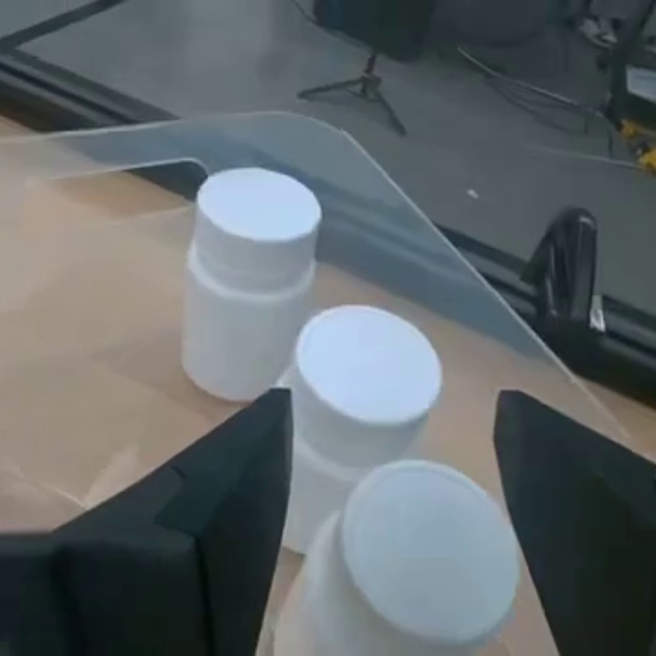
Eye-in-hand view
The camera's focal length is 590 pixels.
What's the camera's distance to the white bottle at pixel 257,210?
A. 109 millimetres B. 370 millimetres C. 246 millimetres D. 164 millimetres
D
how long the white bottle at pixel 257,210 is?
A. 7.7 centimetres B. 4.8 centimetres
A
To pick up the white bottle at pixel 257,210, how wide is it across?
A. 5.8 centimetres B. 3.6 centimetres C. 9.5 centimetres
B
